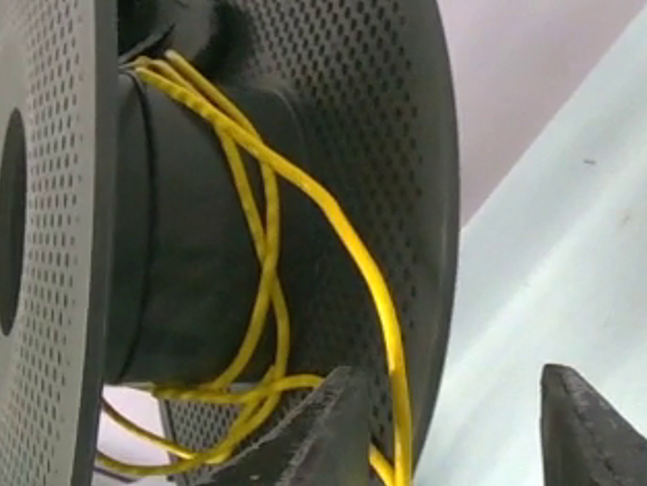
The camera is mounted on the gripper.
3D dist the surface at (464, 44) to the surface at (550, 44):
8cm
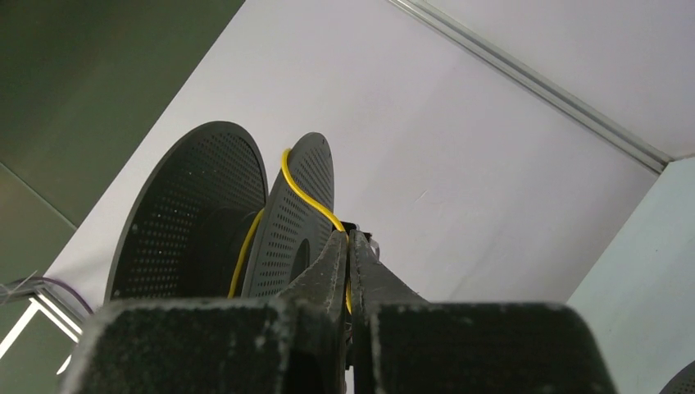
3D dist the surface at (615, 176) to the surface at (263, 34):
82cm
